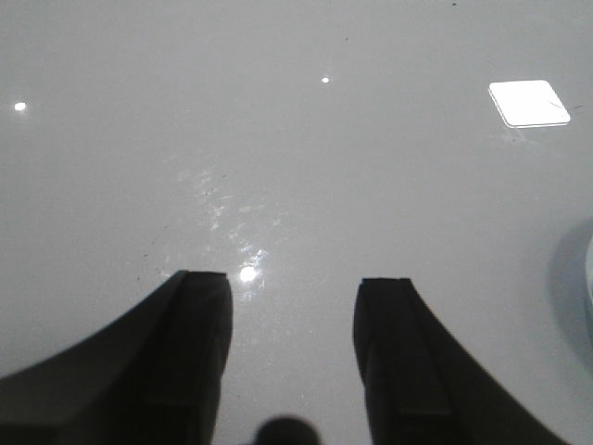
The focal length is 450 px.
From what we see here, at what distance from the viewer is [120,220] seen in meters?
0.38

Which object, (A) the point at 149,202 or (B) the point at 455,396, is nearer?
(B) the point at 455,396

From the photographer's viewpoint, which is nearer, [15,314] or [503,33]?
[15,314]

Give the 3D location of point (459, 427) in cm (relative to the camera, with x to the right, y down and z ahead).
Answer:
(2.4, 3.4, 6.8)

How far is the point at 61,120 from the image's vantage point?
46.4 cm

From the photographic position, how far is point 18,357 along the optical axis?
31.0cm

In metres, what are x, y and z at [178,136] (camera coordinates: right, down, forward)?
(-0.117, -0.064, 0.446)

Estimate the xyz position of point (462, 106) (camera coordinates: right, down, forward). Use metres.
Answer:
(0.172, -0.099, 0.474)

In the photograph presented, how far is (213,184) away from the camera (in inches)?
16.06

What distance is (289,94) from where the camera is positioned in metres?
0.49

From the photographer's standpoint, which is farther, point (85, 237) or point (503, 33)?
point (503, 33)

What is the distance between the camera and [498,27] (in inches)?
22.35

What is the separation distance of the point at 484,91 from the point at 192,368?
484mm

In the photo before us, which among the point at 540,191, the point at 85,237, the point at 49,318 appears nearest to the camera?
the point at 49,318

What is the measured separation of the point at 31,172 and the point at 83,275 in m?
0.13

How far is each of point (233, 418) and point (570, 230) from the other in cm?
29.9

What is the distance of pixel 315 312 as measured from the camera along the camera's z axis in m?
0.33

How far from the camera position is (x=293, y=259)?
35.8cm

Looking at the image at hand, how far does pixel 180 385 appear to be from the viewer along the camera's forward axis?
0.08 meters

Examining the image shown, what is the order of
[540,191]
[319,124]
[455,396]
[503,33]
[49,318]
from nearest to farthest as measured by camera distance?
1. [455,396]
2. [49,318]
3. [540,191]
4. [319,124]
5. [503,33]

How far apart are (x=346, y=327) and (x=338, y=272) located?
45 millimetres

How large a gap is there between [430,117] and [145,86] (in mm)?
305

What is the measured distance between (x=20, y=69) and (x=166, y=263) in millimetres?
332
